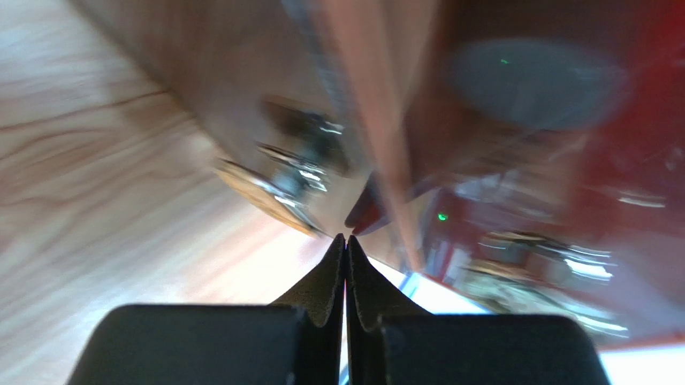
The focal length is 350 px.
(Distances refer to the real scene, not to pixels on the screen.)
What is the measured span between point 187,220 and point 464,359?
0.124 m

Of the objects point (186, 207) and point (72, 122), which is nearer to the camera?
point (72, 122)

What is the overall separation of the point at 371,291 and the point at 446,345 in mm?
56

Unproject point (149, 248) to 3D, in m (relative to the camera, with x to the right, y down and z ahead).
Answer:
(-0.070, 0.019, 0.122)

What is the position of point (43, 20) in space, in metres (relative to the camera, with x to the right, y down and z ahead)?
(-0.067, -0.039, 0.076)

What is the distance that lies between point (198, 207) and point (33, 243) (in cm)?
5.1

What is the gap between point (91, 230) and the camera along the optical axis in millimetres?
102

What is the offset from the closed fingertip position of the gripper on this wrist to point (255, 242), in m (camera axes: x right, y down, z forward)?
(-0.046, 0.005, 0.026)

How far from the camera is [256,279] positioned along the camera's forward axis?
0.617 ft

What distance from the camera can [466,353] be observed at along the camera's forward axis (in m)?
0.031

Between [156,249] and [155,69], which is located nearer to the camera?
[155,69]

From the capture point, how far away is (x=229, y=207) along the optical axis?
0.150m

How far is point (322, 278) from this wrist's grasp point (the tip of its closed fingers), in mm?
54

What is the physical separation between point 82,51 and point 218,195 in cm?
6.8

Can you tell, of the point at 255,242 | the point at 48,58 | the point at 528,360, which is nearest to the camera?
the point at 528,360

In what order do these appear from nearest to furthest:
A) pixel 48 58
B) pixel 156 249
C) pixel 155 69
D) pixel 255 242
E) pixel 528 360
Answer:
pixel 528 360
pixel 48 58
pixel 155 69
pixel 156 249
pixel 255 242

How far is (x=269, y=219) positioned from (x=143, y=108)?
0.088 m

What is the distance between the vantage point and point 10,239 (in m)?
0.086

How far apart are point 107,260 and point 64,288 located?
0.042 ft

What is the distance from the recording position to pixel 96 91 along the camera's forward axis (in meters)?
0.090

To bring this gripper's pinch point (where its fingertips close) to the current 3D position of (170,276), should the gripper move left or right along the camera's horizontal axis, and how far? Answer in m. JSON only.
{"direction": "left", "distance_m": 0.068}

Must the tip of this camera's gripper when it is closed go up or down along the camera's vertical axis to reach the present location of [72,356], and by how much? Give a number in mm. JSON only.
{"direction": "down", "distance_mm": 33}

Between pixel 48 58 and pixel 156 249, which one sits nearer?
pixel 48 58

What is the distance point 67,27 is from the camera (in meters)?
0.080

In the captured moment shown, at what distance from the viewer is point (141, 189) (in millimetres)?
111

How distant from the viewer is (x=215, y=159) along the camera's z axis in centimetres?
13.3

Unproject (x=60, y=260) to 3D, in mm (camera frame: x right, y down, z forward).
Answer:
(-82, 18, 98)
